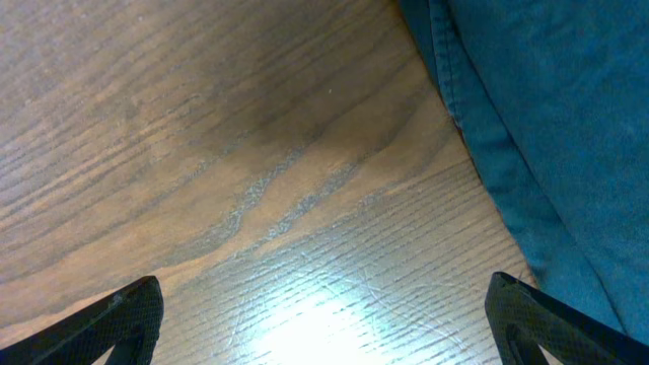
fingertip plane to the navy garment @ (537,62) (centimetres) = 9.2
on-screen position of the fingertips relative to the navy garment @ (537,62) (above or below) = below
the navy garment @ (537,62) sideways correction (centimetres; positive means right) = +10.2
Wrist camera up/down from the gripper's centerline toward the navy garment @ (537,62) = up
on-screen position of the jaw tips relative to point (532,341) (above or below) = above
